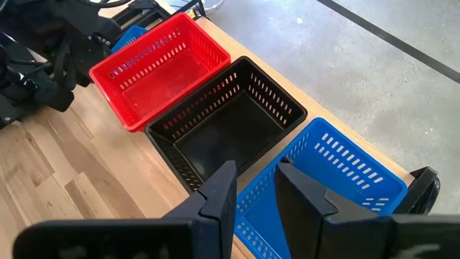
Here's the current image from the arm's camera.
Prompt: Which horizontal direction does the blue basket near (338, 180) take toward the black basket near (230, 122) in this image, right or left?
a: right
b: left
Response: b: left

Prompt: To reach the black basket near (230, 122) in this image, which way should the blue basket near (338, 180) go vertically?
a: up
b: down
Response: a: up

